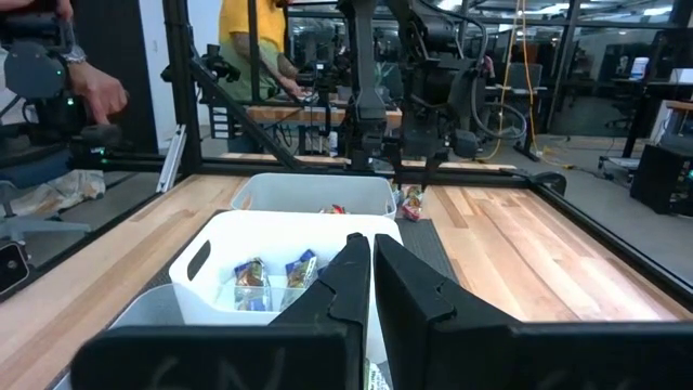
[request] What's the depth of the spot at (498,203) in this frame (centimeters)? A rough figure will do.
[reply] About 66 centimeters.
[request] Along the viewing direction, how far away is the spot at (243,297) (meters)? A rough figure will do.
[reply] About 0.34 meters.
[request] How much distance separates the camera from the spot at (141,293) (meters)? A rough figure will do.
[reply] About 0.38 meters.
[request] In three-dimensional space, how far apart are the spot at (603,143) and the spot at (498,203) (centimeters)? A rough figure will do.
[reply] About 492 centimeters.
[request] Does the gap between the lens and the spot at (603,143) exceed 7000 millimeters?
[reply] No.
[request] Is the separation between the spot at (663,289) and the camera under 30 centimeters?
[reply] No.
